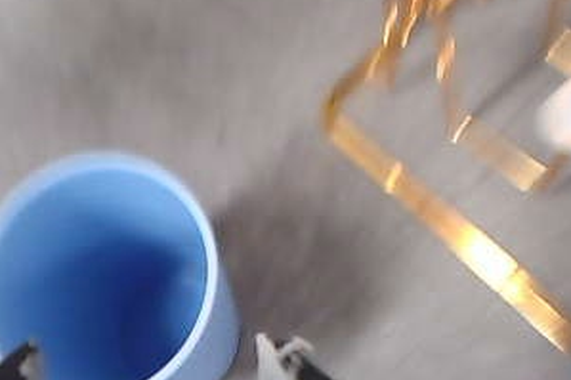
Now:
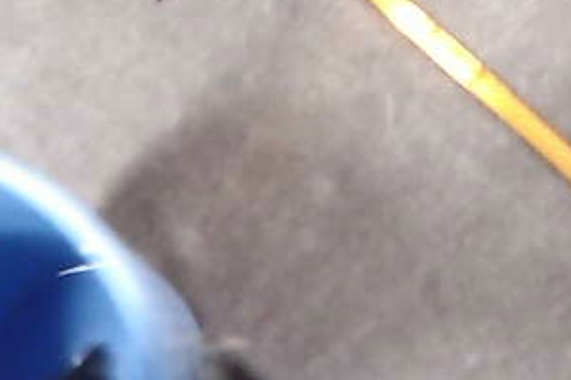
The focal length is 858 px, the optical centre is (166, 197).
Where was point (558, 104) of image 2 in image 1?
[432, 195]
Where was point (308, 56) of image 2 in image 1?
[299, 168]
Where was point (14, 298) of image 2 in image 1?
[133, 288]
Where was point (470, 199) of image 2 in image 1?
[385, 244]
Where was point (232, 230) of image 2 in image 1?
[255, 259]
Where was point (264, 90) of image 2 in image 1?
[275, 186]
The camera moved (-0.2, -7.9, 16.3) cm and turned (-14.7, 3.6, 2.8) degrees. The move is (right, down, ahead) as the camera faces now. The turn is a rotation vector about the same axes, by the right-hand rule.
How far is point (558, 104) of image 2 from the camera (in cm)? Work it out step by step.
Match in image 1: (432, 195)
Lens distortion: small
With the camera's turn undone = (432, 195) rotated by (14.7, -3.6, -2.8) degrees = (376, -40)
Disparity in x = 376 - 558 = -182 px
Pixels from centre = 376 - 166 = 210 px
Depth = (focal length × move right - pixels from centre × move ahead) / disparity = (858 × (-0.2) - 210 × 16.3) / (-182) = (-171.6 - 3423) / (-182) = -3594.6 / (-182) = 19.8 cm
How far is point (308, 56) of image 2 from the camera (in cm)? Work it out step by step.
Match in image 1: (299, 168)
Lens distortion: small
With the camera's turn undone = (299, 168) rotated by (14.7, -3.6, -2.8) degrees = (241, -64)
Disparity in y = -64 - 56 = -120 px
Pixels from centre = -64 - 197 = -261 px
Depth = (focal length × move down - pixels from centre × move ahead) / disparity = (858 × (-7.9) - (-261) × 16.3) / (-120) = (-6778.2 - (-4254.3)) / (-120) = -2523.9 / (-120) = 21.0 cm
